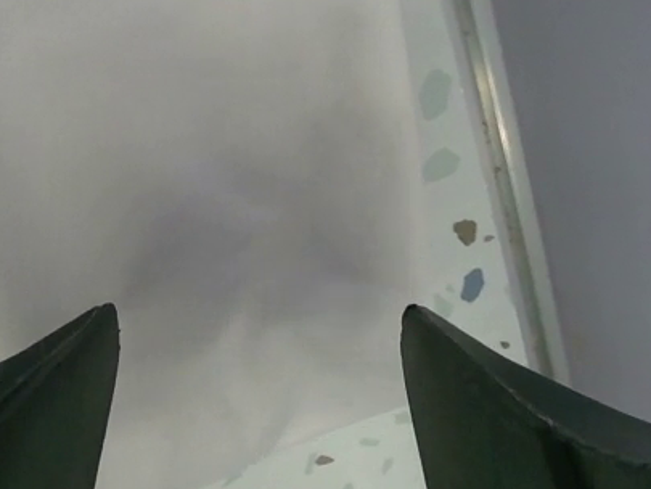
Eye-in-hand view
Query: From this vantage point, how far off is the point at <164, 486>? Tell me briefly.
Result: 0.249 meters, roughly.
Query: I'd like to know the distance between the point at <192, 37> and the point at <82, 354>. Tell me briefly.
Result: Close to 0.100 meters.
Query: Please tell me the depth of the point at <23, 156> as seen from the camera. Tell me briefly.
Result: Somewhere near 0.162 meters.
